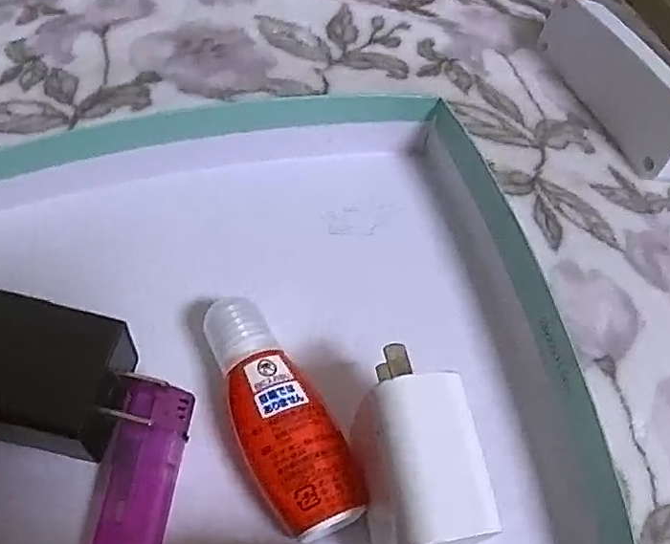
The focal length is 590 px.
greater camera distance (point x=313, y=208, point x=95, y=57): point x=95, y=57
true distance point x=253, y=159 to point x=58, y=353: 118 mm
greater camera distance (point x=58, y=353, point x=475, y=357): point x=475, y=357
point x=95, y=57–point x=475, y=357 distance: 236 mm
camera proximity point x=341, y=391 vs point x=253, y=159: point x=341, y=391
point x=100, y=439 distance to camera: 151 mm
